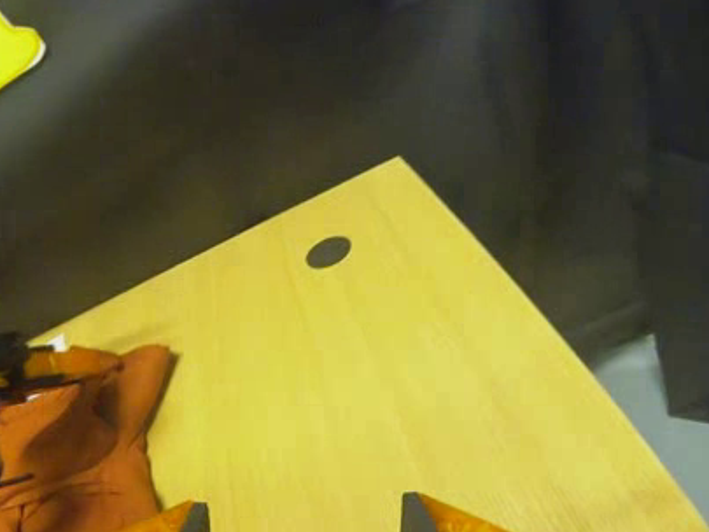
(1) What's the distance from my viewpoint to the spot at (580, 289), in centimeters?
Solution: 98.1 cm
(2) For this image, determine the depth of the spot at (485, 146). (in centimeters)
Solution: 77.8 cm
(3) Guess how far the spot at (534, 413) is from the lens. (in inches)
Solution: 14.5 in
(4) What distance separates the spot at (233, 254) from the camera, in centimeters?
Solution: 71.6 cm
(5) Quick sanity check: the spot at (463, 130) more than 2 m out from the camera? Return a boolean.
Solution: false
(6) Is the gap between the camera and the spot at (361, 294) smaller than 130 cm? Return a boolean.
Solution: true
